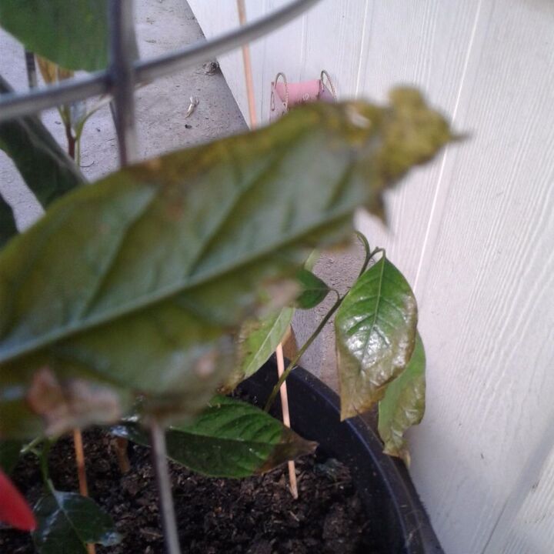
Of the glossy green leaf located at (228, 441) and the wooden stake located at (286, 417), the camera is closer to the glossy green leaf.
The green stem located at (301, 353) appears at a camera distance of 596 mm.
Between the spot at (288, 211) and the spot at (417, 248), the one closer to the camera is the spot at (288, 211).
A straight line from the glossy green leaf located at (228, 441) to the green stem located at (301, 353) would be 84 mm long.
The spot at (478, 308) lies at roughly 648 mm from the camera.
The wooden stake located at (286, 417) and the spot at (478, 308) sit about 157 mm from each other.
